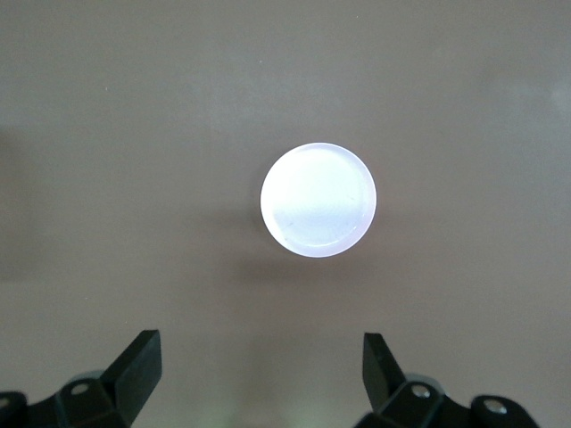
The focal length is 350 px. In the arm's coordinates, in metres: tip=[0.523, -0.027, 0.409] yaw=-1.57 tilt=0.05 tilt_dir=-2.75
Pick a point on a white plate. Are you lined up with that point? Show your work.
White plate: pixel (318, 200)
Going straight down, the gripper lands at: (273, 211)
Gap right in the image ≈ 0.074 m
Gap up in the image ≈ 0.018 m
Image right, in the arm's axes = (cos(yaw), sin(yaw)) = (cos(-1.57), sin(-1.57)) = (0.001, -1.000)
Image up, in the arm's axes = (-sin(yaw), cos(yaw)) = (1.000, 0.001)
Move = gap right × image right + gap up × image up = 0.074 × (0.001, -1.000) + 0.018 × (1.000, 0.001) = (0.018, -0.074) m
New position = tip + move = (0.523, -0.027) + (0.018, -0.074) = (0.541, -0.101) m
Length of the move = √(0.018² + (-0.074)²) = 0.076 m
Lined up (within 0.02 m)? 0.076 ≥ 0.02, so no
